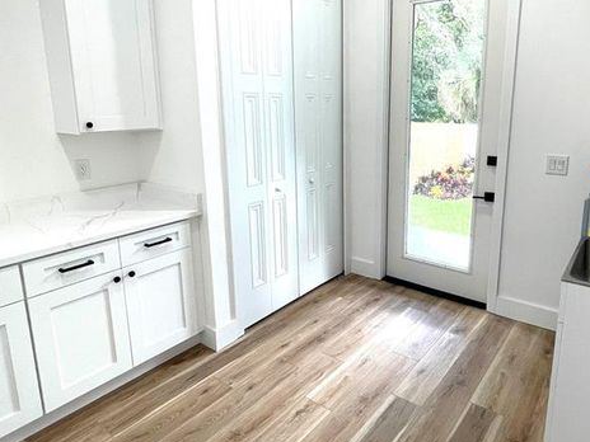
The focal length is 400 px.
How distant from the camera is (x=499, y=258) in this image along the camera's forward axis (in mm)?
2523

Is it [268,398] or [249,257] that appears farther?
[249,257]

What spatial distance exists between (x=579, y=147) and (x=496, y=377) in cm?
133

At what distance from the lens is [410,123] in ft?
9.11

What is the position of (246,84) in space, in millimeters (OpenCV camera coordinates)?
(-264, -795, 2273)

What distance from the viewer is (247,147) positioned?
2.37m

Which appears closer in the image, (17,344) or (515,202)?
(17,344)

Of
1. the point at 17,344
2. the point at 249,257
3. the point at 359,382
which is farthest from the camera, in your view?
the point at 249,257

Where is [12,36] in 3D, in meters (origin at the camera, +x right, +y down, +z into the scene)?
(-1.36, -0.92, 2.04)

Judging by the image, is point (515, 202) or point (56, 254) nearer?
point (56, 254)

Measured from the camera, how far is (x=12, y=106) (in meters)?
2.10

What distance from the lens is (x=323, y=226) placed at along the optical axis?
121 inches

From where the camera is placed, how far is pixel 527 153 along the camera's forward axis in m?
2.25

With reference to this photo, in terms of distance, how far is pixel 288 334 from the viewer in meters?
2.60

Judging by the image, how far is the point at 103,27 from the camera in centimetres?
202

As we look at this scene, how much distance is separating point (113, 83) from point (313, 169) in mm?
1340

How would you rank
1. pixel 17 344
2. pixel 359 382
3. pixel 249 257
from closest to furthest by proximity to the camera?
pixel 17 344
pixel 359 382
pixel 249 257

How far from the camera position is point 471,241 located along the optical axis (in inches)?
106

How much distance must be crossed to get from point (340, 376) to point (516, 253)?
133cm

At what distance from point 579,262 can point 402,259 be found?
5.33 feet

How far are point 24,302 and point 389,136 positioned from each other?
2313 millimetres

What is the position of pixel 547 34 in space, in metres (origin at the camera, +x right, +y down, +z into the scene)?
(1.43, -1.05, 2.02)

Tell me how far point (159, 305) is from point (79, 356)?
15.7 inches
